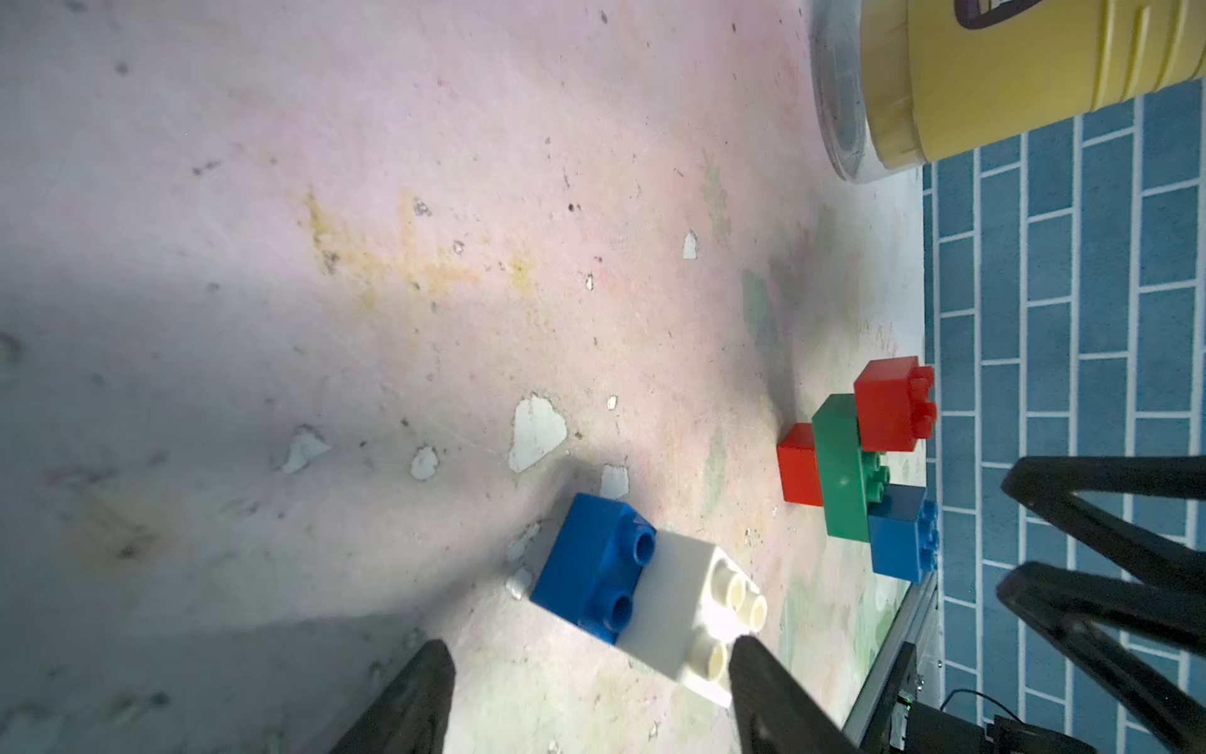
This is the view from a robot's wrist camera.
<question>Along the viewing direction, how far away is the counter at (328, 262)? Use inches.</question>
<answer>3.2 in</answer>
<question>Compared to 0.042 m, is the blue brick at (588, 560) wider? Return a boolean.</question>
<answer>false</answer>
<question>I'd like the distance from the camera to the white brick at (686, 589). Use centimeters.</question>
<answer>10.6 cm</answer>
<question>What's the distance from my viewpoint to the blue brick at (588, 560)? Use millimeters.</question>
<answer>110 mm</answer>
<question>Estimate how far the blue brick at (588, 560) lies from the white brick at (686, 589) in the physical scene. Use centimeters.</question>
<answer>2.5 cm</answer>
